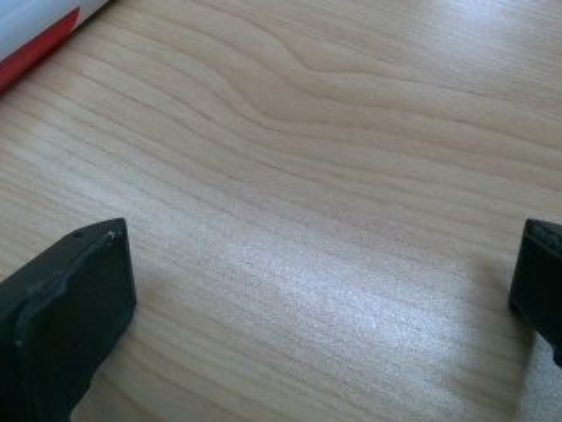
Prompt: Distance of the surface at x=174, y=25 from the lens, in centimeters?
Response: 14.4 cm

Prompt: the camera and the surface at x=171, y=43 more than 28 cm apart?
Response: no

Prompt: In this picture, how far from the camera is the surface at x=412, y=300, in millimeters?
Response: 99 mm

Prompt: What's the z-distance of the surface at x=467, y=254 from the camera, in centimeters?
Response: 10.4 cm

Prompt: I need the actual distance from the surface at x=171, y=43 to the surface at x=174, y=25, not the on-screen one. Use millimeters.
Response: 9 mm

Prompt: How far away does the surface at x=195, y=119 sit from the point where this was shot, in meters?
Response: 0.125 m

